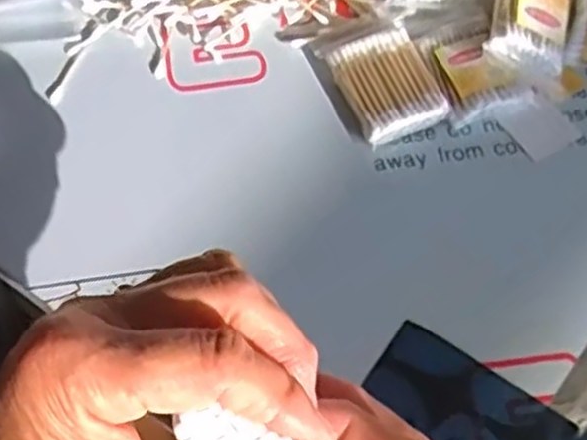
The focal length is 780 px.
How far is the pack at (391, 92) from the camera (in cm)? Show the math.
Endpoints: (355, 30), (414, 133)
True size ≈ 8.0 cm
Size in the image = √((414 - 355)² + (133 - 30)²) = 119 px
Distance = focal length × true size / size in the image = 780 × 8.0 / 119 = 52.4 cm
